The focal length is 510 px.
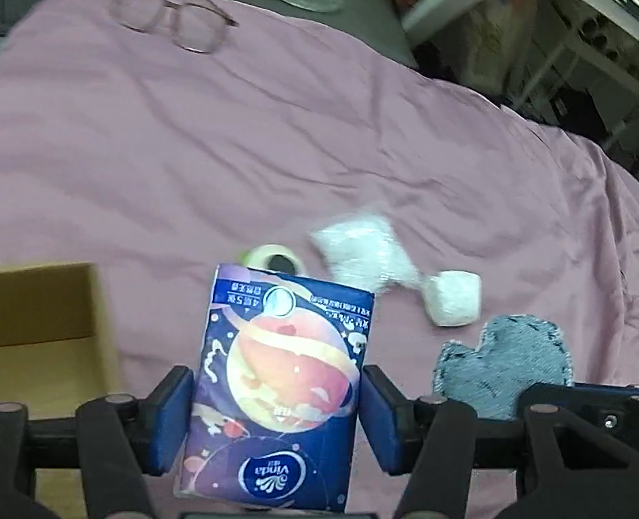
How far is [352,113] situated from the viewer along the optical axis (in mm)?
530

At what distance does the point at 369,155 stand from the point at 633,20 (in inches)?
18.49

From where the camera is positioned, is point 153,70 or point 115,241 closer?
point 115,241

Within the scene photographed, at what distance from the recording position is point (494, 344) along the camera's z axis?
197 mm

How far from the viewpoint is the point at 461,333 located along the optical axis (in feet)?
1.352

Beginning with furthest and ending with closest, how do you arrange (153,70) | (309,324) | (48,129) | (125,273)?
1. (153,70)
2. (48,129)
3. (125,273)
4. (309,324)

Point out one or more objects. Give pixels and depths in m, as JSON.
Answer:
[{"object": "pink bed", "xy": [214, 141], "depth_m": 0.437}, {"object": "purple Vinda tissue pack", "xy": [278, 381], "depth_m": 0.142}]

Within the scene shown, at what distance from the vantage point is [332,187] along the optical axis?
0.454 metres

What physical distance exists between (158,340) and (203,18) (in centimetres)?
37.2

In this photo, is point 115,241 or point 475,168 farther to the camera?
point 475,168

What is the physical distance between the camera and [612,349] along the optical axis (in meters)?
0.446

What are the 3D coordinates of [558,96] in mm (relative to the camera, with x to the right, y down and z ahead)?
(610, -406, 1139)

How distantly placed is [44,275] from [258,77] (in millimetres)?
348

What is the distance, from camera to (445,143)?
550mm

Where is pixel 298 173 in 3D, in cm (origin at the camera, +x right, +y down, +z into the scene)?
(-1.8, -7.8, 45.5)

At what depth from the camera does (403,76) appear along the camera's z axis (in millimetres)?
582

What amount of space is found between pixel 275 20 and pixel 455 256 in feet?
1.155

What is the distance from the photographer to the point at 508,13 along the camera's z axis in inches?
34.09
